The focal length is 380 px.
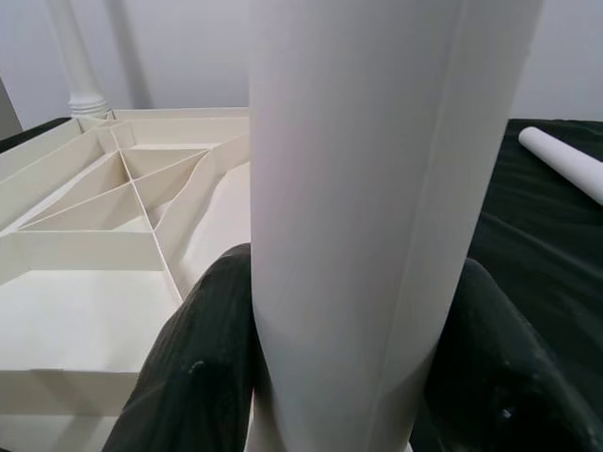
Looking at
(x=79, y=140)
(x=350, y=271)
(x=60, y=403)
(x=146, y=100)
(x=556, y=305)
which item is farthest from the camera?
(x=146, y=100)

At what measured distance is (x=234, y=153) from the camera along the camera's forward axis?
17.22 inches

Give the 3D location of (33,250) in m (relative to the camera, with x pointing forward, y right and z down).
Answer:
(0.273, -0.191, 0.021)

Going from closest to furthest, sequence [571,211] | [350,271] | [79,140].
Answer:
[350,271]
[571,211]
[79,140]

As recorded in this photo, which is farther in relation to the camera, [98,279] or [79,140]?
[79,140]

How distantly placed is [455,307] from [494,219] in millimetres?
295

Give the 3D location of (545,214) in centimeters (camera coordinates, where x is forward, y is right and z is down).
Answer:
(32.8, 21.3, -0.6)

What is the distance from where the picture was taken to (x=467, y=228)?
57 mm

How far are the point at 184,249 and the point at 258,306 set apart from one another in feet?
0.75

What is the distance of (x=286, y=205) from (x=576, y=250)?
309 millimetres

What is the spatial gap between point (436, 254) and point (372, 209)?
1.2cm

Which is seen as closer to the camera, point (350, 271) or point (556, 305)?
point (350, 271)

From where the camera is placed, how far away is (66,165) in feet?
1.37

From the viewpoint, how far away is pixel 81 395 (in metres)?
0.17

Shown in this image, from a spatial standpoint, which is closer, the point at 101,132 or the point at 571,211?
the point at 571,211

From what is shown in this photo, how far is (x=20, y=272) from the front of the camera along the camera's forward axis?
0.26m

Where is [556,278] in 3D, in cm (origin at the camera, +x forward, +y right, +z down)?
(25.3, 17.2, 3.8)

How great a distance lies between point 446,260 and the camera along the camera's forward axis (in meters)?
0.06

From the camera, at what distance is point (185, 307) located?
0.213ft

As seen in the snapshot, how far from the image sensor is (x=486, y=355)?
56 millimetres

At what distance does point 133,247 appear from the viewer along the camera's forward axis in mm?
273

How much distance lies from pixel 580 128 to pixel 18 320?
671 millimetres

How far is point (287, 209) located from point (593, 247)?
322mm
